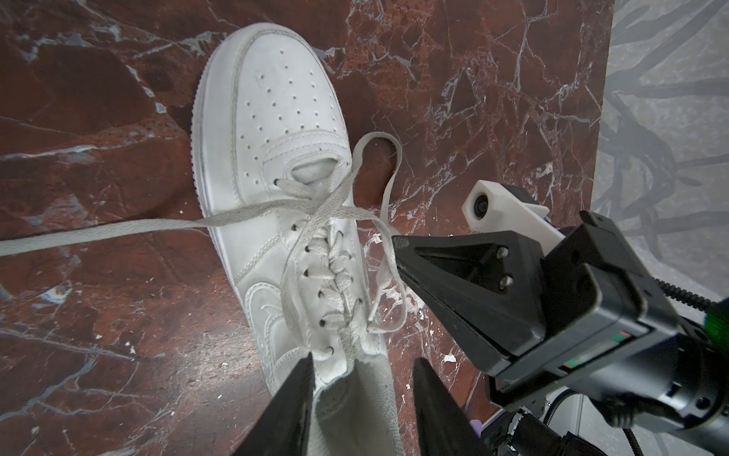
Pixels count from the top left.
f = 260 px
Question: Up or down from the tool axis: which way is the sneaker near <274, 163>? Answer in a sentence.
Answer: For pointing at the sneaker near <274, 163>, the required vertical shift in gripper coordinates is up.

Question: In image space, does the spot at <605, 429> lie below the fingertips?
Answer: Yes.

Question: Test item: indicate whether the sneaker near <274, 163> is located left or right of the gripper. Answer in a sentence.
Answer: To reach the sneaker near <274, 163>, the hand has to go left.

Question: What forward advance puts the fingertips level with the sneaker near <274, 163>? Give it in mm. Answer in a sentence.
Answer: The remaining forward travel before the fingers are even with the sneaker near <274, 163> is 82 millimeters.

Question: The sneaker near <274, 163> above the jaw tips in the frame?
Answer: Yes.

